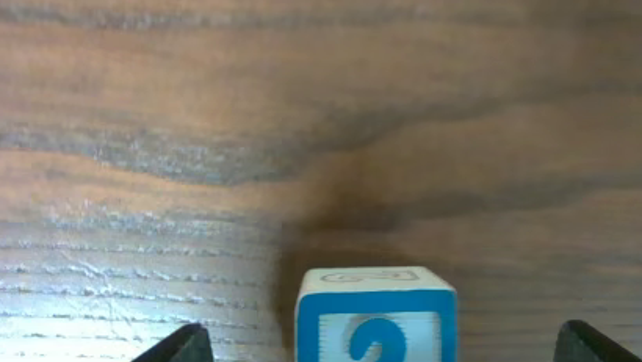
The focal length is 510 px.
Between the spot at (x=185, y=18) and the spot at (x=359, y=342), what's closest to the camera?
The spot at (x=359, y=342).

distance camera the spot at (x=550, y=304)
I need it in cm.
12.2 centimeters.

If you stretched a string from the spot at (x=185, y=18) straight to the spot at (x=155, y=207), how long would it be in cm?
4.6 centimeters.

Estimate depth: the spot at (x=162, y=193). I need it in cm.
12.5 centimeters.

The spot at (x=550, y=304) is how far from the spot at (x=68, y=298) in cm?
11.5 centimeters.

